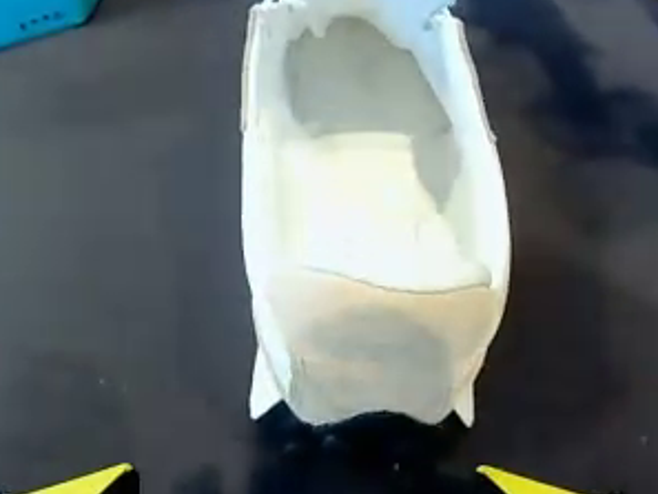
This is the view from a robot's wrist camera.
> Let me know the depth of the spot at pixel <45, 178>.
~10 in.
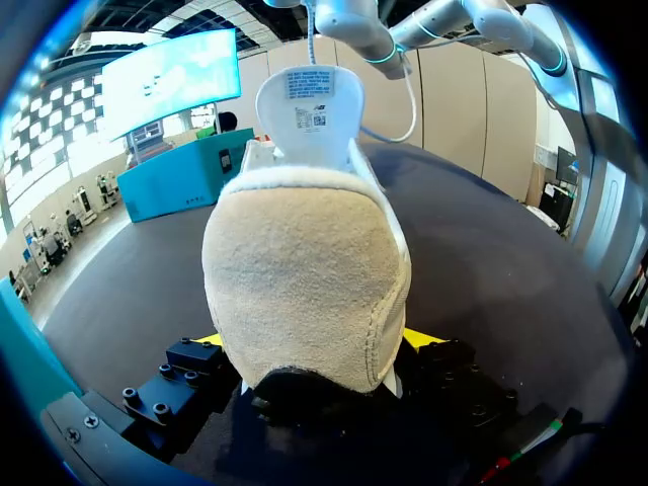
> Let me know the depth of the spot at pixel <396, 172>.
~18 in.
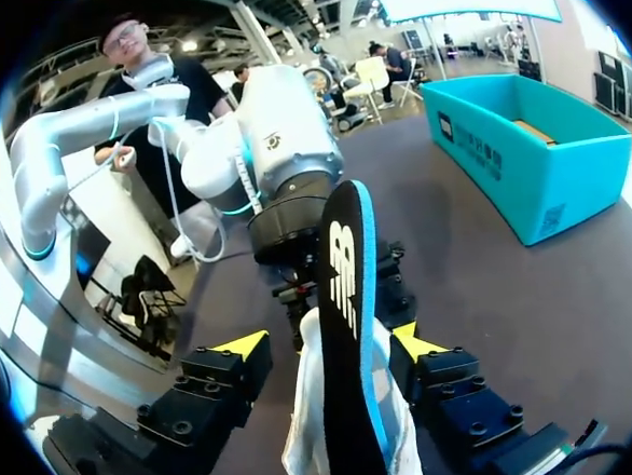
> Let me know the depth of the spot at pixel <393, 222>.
~13 in.
